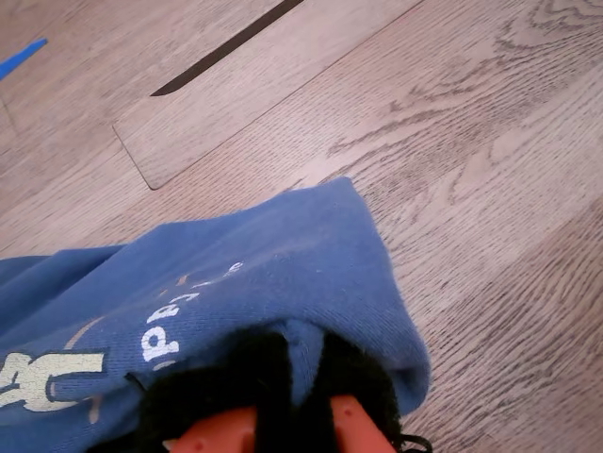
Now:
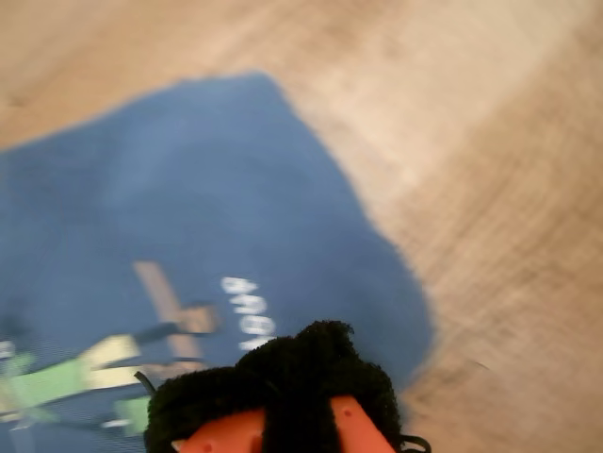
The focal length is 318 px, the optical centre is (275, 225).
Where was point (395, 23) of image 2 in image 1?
[438, 170]
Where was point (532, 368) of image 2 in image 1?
[525, 440]
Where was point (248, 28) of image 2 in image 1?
[325, 159]
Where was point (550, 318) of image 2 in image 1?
[540, 406]
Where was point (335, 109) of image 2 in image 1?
[390, 232]
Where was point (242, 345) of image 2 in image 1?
hidden
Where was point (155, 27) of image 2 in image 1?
[253, 149]
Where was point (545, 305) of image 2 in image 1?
[537, 396]
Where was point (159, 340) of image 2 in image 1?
hidden
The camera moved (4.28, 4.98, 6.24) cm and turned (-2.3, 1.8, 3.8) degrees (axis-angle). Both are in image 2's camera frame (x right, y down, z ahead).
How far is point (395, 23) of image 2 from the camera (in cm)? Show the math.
Match in image 1: (438, 170)
Lens distortion: small
With the camera's turn undone = (438, 170) rotated by (2.3, -1.8, -3.8) degrees = (423, 147)
Disparity in y = 147 - 23 = 124 px
Pixels from centre = 147 - 225 = -78 px
Depth = (focal length × move down - pixels from centre × move ahead) / disparity = (318 × 4.98 - (-78) × 6.24) / 124 = (1583.64 - (-486.72)) / 124 = 2070.36 / 124 = 16.7 cm
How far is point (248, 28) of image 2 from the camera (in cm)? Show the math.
Match in image 1: (325, 159)
Lens distortion: small
With the camera's turn undone = (325, 159) rotated by (2.3, -1.8, -3.8) degrees = (310, 143)
Disparity in y = 143 - 28 = 115 px
Pixels from centre = 143 - 225 = -82 px
Depth = (focal length × move down - pixels from centre × move ahead) / disparity = (318 × 4.98 - (-82) × 6.24) / 115 = (1583.64 - (-511.68)) / 115 = 2095.32 / 115 = 18.2 cm
